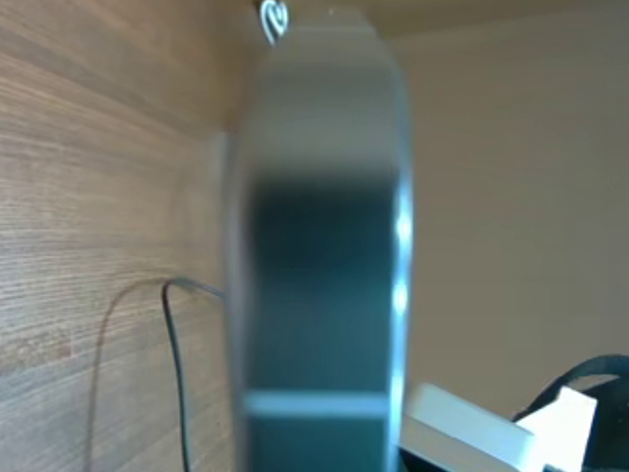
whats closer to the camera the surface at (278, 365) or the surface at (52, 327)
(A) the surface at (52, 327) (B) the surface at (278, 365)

(B) the surface at (278, 365)

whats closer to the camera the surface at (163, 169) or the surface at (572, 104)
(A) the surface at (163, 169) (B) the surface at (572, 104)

(A) the surface at (163, 169)

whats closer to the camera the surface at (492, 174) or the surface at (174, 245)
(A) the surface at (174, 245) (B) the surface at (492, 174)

(A) the surface at (174, 245)

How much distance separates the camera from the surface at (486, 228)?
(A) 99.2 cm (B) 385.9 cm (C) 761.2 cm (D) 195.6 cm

(A) 99.2 cm

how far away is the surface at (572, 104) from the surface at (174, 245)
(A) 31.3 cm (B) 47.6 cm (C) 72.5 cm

(C) 72.5 cm

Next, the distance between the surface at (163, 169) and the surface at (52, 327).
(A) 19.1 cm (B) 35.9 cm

(A) 19.1 cm

